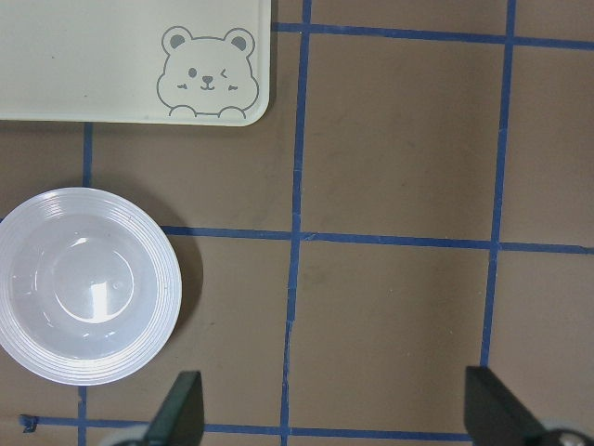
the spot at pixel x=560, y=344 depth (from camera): 0.526 metres.
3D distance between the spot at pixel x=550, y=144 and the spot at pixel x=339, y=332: 0.335 metres.
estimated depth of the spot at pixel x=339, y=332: 0.521 metres.
